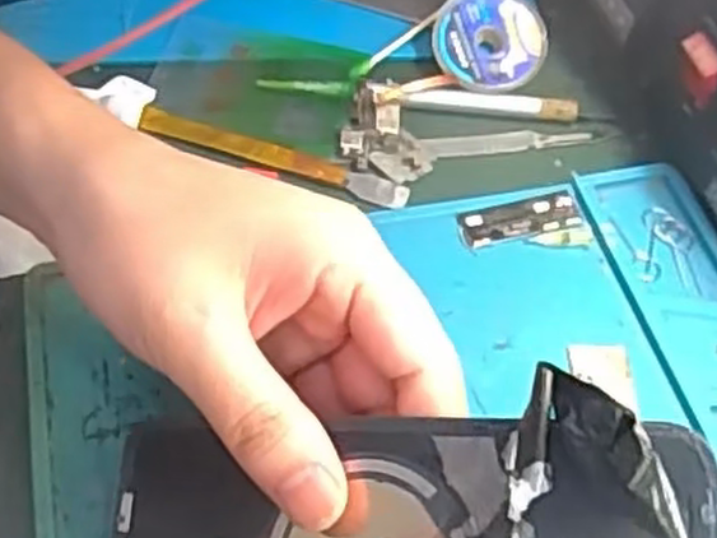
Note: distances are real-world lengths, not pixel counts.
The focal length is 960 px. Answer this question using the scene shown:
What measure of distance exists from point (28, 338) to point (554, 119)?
0.738 feet

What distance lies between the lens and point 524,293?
0.35 meters

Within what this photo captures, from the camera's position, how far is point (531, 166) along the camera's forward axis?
386 millimetres

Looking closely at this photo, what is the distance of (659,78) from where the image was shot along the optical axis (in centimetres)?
38.8

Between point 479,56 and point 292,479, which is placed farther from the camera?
point 479,56

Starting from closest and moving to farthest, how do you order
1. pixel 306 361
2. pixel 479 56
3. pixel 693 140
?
pixel 306 361 → pixel 693 140 → pixel 479 56

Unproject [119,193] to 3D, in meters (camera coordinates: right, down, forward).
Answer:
(-0.063, -0.020, 0.246)

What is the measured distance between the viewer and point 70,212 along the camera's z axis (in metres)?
0.25

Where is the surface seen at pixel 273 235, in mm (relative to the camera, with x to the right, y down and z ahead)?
(-22, -9, 244)

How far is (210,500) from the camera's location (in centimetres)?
25.8

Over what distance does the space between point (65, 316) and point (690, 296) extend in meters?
0.22

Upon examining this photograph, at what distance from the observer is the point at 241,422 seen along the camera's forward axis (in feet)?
0.77

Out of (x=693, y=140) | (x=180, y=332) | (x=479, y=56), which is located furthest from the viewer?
(x=479, y=56)

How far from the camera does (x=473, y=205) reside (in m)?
0.37

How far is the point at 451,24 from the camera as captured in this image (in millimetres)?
410

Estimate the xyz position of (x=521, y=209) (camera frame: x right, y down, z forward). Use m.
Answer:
(0.060, -0.022, 0.369)

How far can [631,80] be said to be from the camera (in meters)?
0.40

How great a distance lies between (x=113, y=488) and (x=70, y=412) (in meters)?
0.03

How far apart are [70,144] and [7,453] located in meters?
0.10

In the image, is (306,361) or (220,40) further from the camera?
(220,40)

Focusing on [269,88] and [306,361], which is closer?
[306,361]

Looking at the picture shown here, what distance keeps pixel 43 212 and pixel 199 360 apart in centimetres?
6.5

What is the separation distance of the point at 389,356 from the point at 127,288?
2.70 inches
